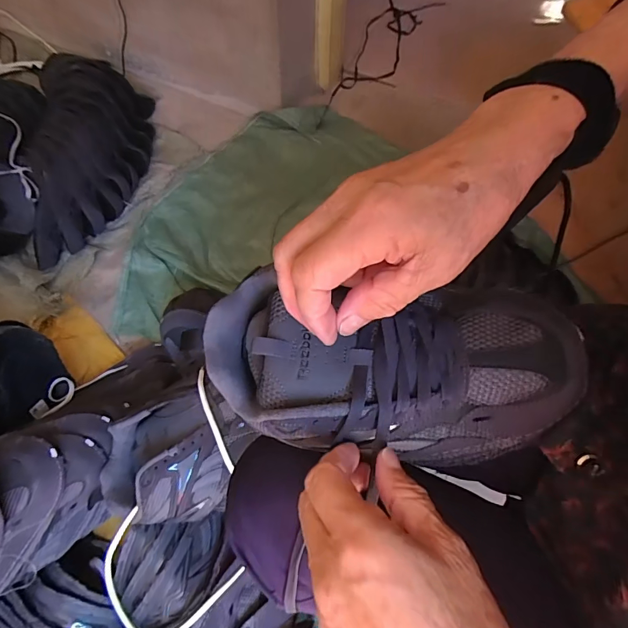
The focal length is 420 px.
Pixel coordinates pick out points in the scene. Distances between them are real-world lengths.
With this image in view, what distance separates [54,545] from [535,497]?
557 mm

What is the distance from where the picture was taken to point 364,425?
0.823 feet

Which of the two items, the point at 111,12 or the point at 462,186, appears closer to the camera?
the point at 462,186

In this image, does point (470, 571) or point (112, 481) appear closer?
point (470, 571)

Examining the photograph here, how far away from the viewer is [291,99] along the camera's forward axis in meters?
1.152

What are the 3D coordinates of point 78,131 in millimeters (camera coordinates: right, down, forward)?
(-490, -378, 869)

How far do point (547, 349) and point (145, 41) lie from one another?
1.194 metres

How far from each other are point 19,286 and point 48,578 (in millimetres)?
578

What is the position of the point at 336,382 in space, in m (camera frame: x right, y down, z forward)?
(0.014, 0.041, 0.251)

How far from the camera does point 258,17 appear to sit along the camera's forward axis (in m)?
0.854

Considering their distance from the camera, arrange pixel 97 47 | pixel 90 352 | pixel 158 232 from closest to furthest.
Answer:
pixel 90 352, pixel 158 232, pixel 97 47

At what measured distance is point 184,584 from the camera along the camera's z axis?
0.521 m

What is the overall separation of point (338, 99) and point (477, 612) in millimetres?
1194

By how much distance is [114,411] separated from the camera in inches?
22.93

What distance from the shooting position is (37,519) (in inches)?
19.44

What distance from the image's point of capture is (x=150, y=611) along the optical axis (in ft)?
1.671

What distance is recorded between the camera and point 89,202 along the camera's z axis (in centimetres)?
80.9

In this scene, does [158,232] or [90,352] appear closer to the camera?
[90,352]

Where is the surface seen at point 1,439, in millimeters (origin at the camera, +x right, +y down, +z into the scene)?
(-397, 159, 531)

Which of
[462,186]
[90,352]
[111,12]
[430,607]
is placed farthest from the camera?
[111,12]

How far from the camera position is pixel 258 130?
41.99 inches

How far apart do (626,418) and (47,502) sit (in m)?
0.579

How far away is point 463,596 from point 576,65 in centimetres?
25.6
